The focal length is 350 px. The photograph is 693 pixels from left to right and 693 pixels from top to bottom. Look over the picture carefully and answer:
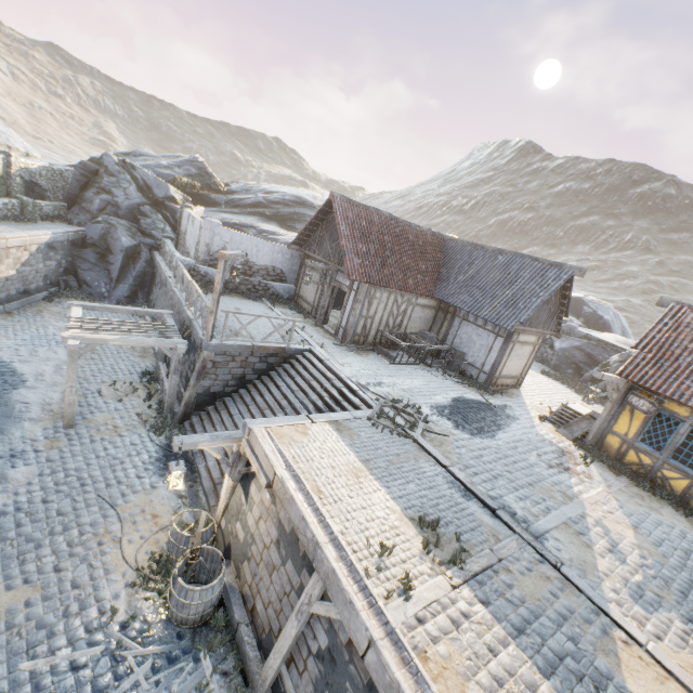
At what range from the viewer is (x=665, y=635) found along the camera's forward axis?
599 centimetres

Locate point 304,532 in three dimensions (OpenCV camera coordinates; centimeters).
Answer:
(-71, 315, 589)

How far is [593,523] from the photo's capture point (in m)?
8.45

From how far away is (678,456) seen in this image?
10.8 metres

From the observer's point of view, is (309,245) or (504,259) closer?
(504,259)

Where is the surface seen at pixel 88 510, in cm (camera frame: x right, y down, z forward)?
(-629, 399, 844)

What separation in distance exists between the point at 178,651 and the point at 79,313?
10.0 m

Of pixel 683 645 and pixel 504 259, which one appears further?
pixel 504 259

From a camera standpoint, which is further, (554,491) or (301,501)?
(554,491)

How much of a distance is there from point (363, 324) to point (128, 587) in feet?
38.0

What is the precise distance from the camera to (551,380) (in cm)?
2120

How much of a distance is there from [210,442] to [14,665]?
440 cm

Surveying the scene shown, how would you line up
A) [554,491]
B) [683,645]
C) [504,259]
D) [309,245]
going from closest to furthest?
[683,645] → [554,491] → [504,259] → [309,245]

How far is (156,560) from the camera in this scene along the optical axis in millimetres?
7750

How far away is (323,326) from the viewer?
1684cm

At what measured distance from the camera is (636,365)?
38.4 ft

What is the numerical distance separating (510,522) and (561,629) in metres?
2.10

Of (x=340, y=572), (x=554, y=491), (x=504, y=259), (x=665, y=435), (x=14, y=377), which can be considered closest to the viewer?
(x=340, y=572)

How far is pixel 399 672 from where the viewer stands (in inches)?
165

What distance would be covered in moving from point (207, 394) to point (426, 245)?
13.1m

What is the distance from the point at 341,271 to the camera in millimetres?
15875

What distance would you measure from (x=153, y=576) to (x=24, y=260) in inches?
670

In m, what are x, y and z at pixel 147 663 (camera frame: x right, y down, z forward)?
(-3.53, 5.63, 6.16)
